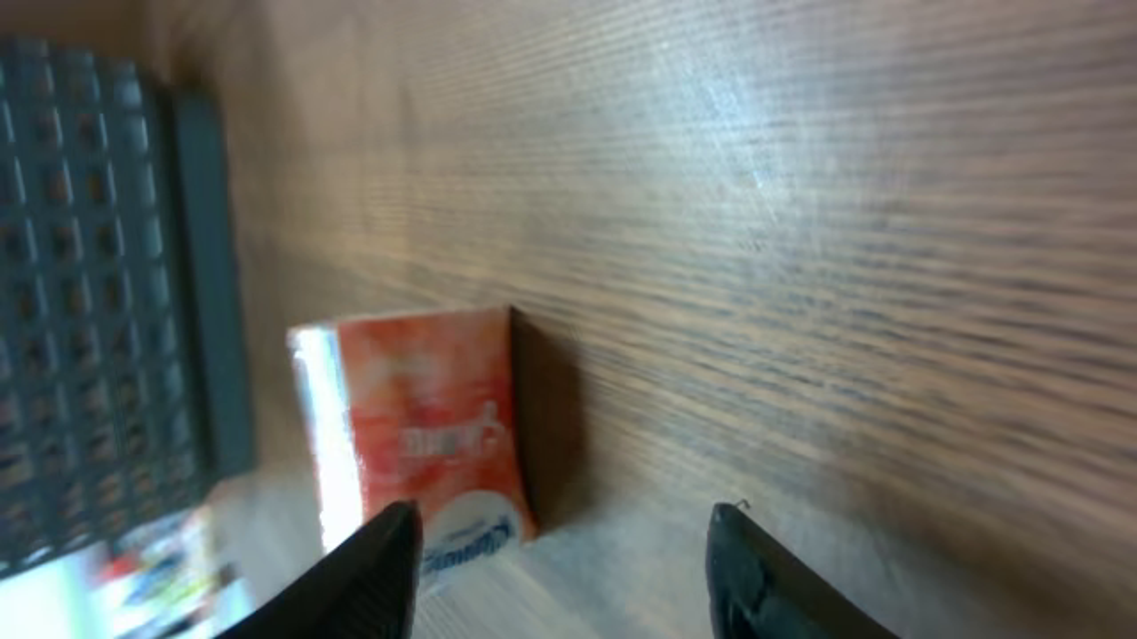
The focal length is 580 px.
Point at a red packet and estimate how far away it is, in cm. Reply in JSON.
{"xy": [404, 382], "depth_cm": 13.7}
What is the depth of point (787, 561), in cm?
7.1
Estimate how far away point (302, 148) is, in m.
0.280
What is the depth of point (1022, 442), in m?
0.077
